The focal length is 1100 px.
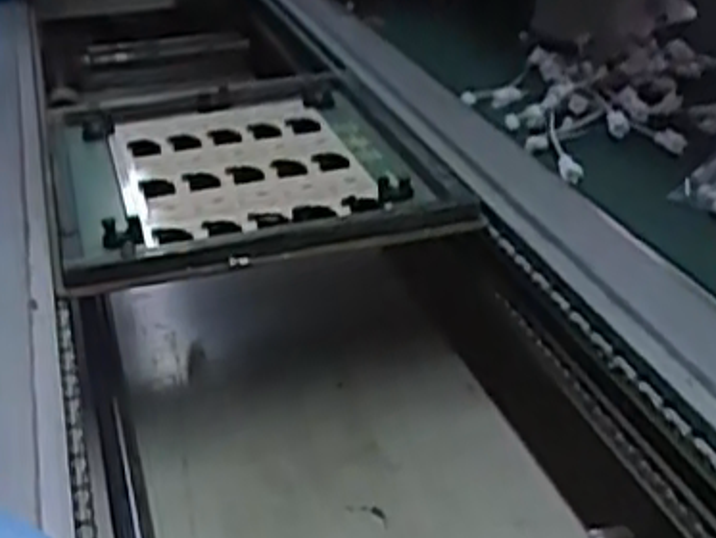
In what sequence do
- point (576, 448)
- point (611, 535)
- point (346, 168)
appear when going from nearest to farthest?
point (611, 535) < point (576, 448) < point (346, 168)

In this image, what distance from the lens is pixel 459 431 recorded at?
1.922ft

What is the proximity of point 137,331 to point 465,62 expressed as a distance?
1.513 feet

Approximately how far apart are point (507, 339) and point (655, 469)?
156 mm

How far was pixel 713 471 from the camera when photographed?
372 millimetres

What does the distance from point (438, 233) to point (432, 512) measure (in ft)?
0.448

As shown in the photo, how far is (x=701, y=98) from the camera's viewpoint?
63.2cm

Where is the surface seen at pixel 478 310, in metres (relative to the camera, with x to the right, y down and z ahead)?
(0.065, 0.022, 0.587)

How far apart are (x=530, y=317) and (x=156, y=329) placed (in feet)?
0.888

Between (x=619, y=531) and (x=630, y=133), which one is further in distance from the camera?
(x=630, y=133)

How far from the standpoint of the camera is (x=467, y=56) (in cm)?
101.7

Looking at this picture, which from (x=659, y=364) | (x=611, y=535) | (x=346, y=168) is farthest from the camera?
(x=346, y=168)

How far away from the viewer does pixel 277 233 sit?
531 millimetres

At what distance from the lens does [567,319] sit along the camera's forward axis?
0.468 m

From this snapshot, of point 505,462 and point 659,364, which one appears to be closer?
point 659,364

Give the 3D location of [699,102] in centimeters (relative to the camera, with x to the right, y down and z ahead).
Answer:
(19.5, -9.5, 63.1)

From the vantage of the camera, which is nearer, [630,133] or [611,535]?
[611,535]

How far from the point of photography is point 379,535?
0.502 metres

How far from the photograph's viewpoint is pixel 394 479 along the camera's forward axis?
53.4 centimetres

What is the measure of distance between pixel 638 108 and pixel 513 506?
0.272 m

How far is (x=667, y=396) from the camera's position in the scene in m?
0.401

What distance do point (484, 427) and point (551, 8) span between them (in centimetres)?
36.0

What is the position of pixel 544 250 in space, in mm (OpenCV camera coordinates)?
(85, -8, 499)
